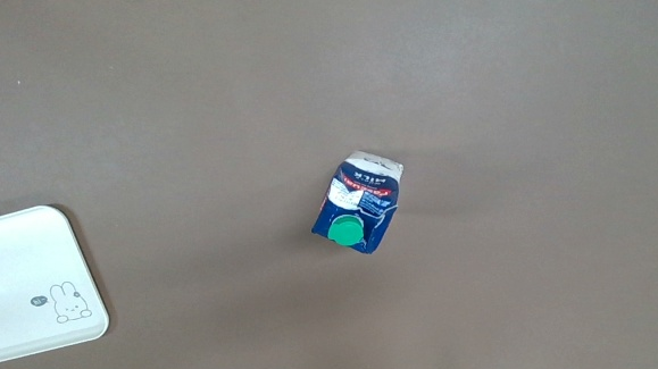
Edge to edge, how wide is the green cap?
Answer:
3.5 cm
